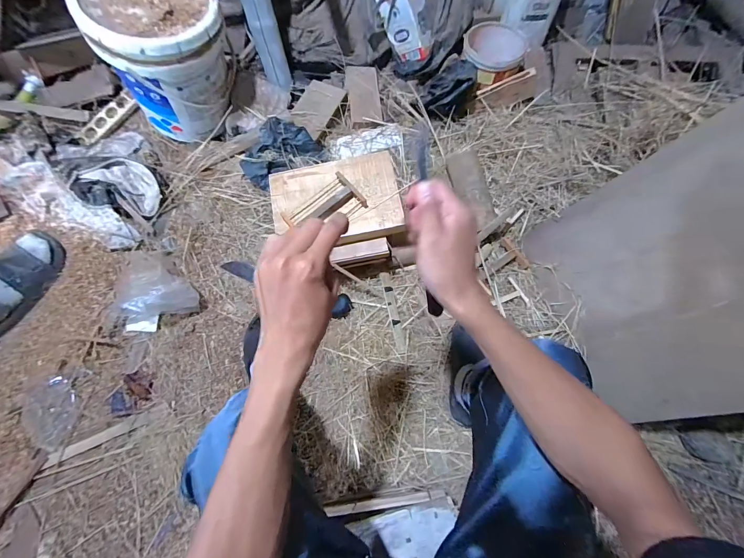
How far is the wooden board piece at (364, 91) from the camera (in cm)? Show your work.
Opposite edges: (357, 66), (366, 123)
Real size ≈ 18.9 cm
Size in the image = √((366 - 357)² + (123 - 66)²) = 58 px
Focal length ≈ 340 px
Depth = focal length × real size / size in the image = 340 × 18.9 / 58 = 110.8 cm
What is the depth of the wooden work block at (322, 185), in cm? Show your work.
Opposite edges: (270, 199), (402, 200)
Real size ≈ 30.3 cm
Size in the image = √((402 - 270)² + (200 - 199)²) = 132 px
Depth = focal length × real size / size in the image = 340 × 30.3 / 132 = 78.0 cm
